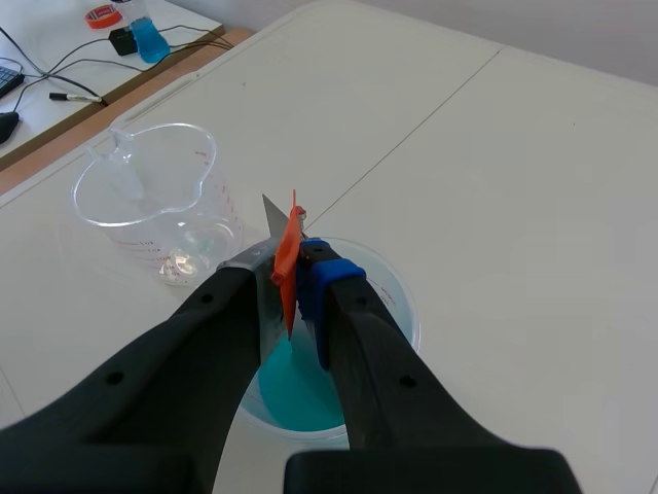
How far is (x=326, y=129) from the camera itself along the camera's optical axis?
385 mm

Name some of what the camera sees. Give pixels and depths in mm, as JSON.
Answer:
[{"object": "small blue bottle", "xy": [150, 39], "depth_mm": 903}]

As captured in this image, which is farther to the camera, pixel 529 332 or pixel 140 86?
pixel 140 86

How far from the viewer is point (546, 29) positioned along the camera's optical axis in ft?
1.70

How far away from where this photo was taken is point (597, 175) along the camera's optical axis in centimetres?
30.9

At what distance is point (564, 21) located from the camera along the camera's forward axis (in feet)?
1.62

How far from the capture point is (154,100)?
1.533 feet

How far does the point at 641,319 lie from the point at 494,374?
3.88 inches

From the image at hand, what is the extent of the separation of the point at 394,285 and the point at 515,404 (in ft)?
0.32

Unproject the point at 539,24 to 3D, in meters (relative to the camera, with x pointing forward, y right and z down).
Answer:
(0.518, 0.267, -0.288)

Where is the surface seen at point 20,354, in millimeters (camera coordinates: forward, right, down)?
(287, -227, 79)

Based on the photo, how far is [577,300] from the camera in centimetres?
25.6

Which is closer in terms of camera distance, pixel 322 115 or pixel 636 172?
pixel 636 172

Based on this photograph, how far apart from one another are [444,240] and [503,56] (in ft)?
0.79

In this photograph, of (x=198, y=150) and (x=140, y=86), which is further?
(x=140, y=86)

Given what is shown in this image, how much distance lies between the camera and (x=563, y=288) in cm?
26.2

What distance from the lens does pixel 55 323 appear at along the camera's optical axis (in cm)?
29.8

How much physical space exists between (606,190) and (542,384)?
0.537 feet
